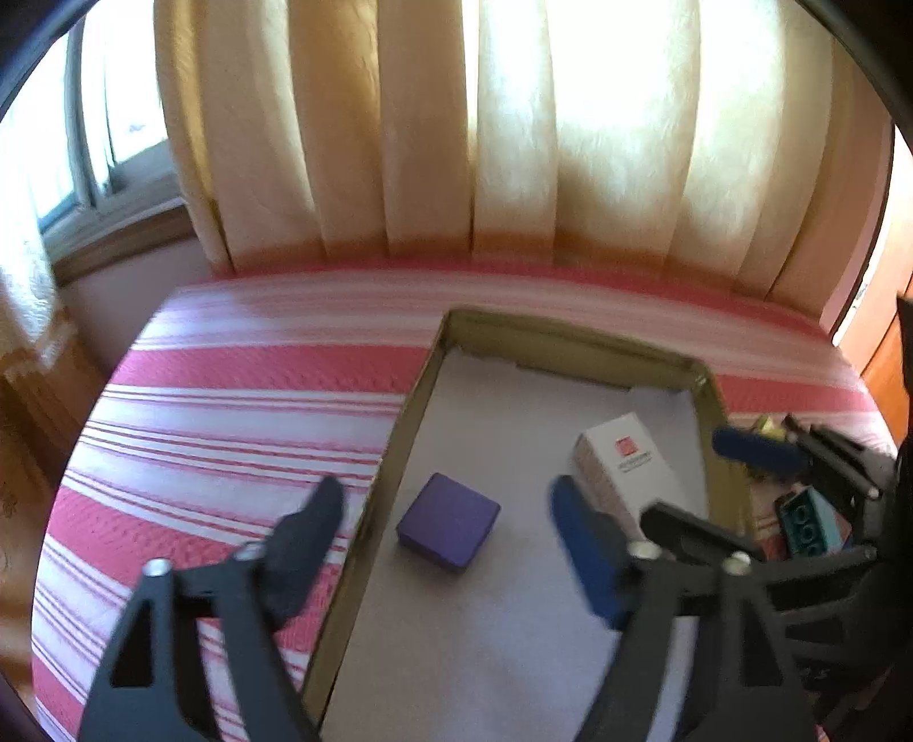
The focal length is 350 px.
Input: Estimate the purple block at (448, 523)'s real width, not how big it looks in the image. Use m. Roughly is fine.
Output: 0.04
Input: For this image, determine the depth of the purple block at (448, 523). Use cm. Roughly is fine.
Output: 16
